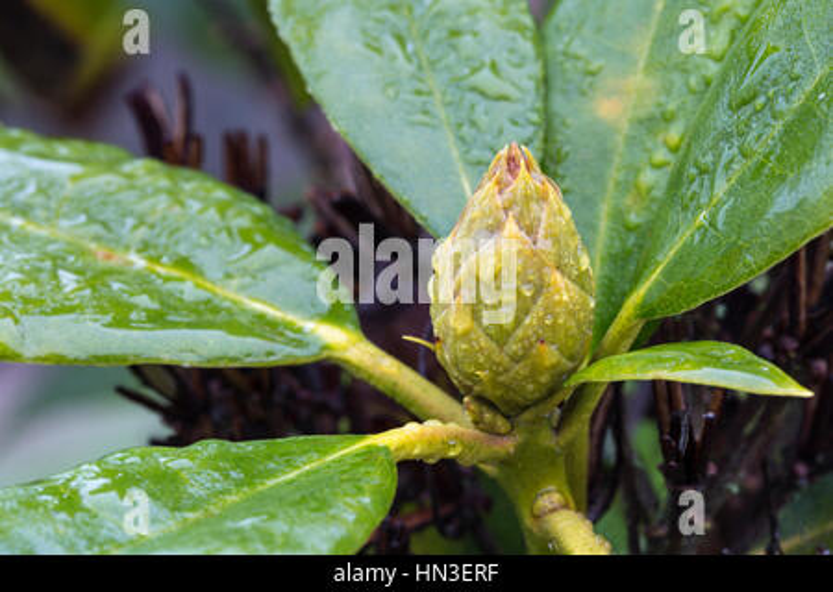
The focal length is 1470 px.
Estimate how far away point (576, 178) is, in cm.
21.6
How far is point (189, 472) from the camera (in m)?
0.171
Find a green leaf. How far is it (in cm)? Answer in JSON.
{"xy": [695, 369], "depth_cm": 16.5}
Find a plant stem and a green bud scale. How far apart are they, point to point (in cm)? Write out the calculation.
Plant stem: pixel (445, 443), depth ≈ 18.1 cm
Green bud scale: pixel (511, 289), depth ≈ 17.3 cm
Difference across the image ≈ 2.0 cm
Depth difference = 18.1 - 17.3 = 0.8 cm
Straight-line distance = sqrt(difference across the image^2 + depth difference^2) = sqrt(2.0^2 + 0.8^2) = 2.2 cm
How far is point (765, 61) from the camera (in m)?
0.186
